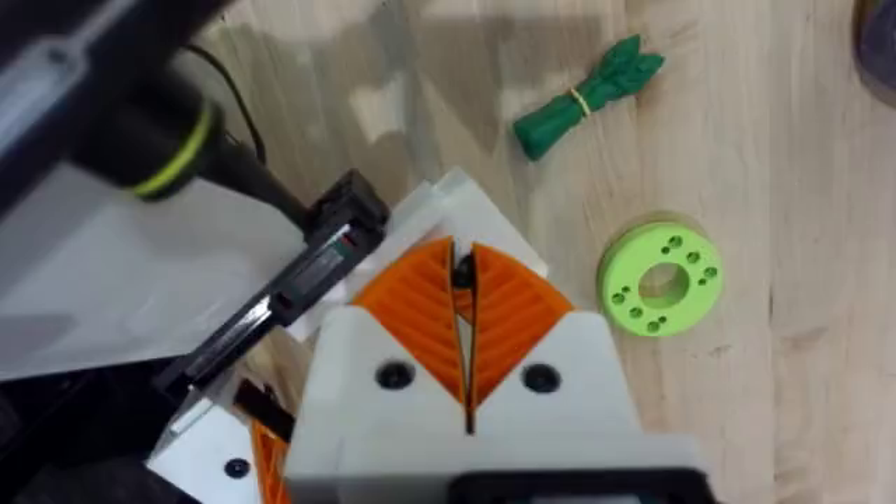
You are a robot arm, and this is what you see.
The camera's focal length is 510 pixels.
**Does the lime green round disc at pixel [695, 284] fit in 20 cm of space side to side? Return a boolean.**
true

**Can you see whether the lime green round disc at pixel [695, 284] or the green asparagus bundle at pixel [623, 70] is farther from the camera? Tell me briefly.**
Farther: the lime green round disc

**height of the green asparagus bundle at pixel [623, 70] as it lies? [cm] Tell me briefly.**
I'd say 2.7 cm.

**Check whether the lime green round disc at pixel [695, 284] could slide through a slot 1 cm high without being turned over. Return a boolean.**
false

